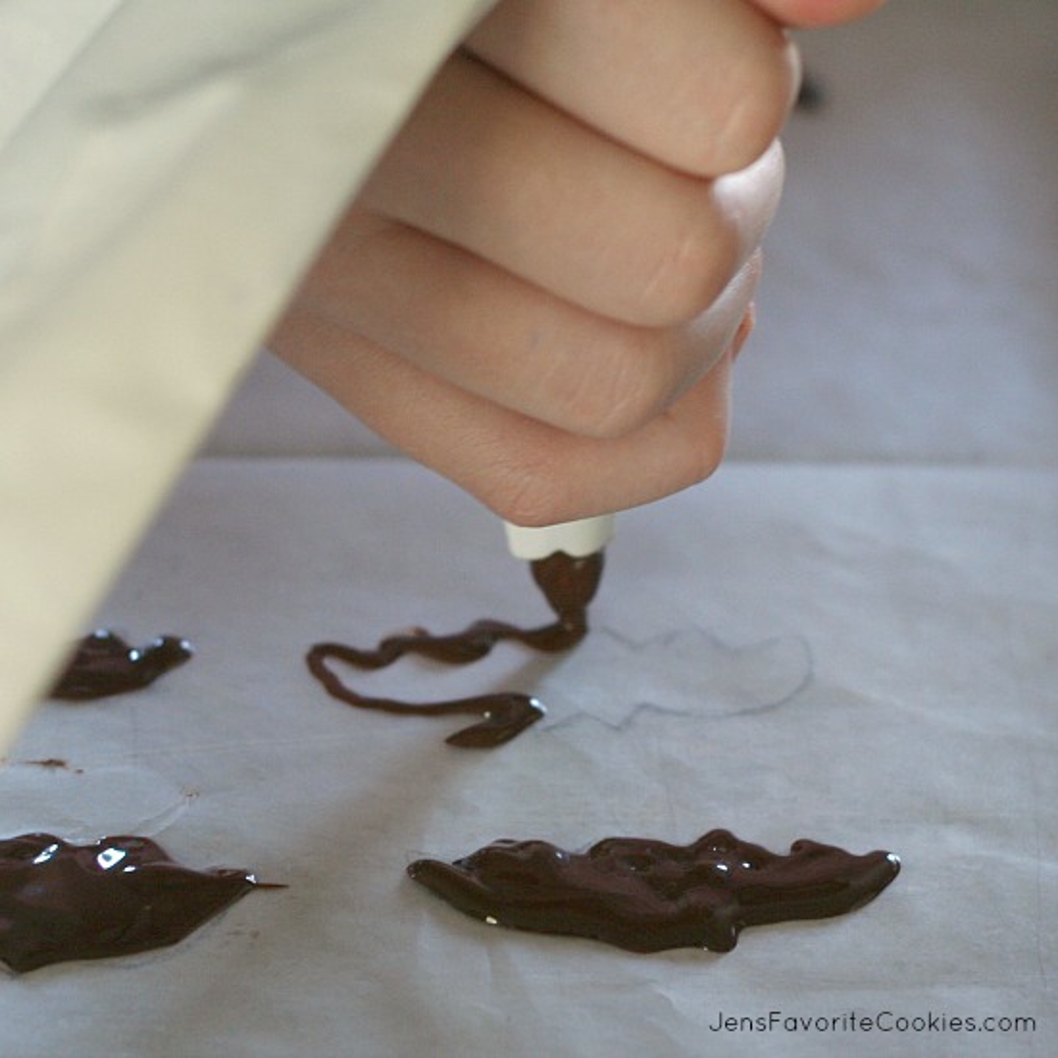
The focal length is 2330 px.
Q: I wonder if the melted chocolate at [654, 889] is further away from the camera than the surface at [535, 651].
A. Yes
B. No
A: B
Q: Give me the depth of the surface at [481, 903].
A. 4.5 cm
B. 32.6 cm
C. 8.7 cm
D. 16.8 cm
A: B
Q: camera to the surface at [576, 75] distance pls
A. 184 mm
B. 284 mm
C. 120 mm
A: B
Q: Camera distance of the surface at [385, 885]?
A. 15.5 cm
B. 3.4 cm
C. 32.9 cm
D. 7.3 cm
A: C
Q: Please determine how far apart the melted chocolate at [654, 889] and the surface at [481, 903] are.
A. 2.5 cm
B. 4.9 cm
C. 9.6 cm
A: A
